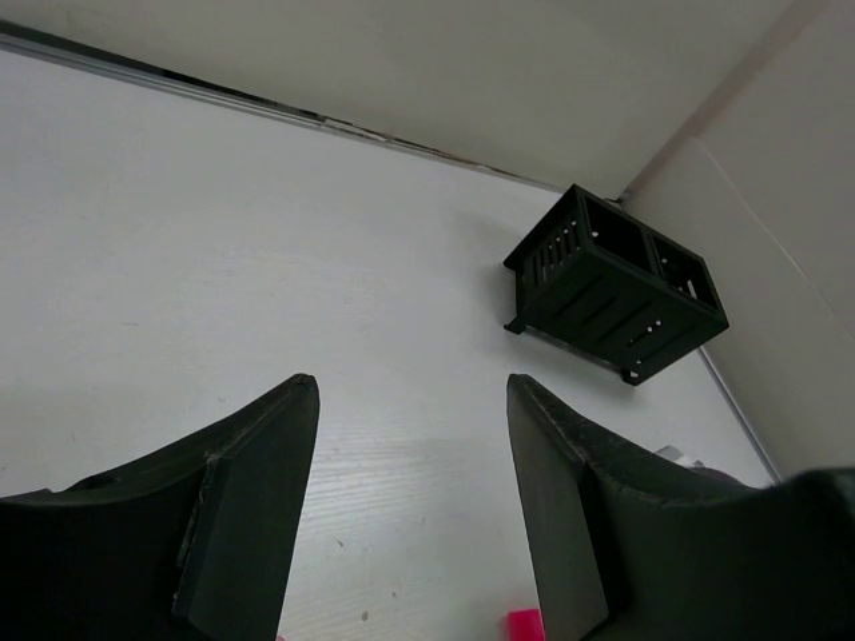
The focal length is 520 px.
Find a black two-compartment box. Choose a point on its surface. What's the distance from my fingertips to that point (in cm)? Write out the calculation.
Where the fingertips would meet: at (410, 385), depth ≈ 14.9 cm
Black two-compartment box: at (607, 286), depth ≈ 49.5 cm
Forward = object depth - fingertip depth = 49.5 - 14.9 = 34.6 cm
Right of the fingertips ≈ 17.3 cm
Down from the fingertips ≈ -5.6 cm
Distance = √(forward² + right² + down²) = √(34.6² + 17.3² + (-5.6)²) = 39.1 cm
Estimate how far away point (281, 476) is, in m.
0.113
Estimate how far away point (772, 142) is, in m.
0.722
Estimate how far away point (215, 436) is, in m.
0.097
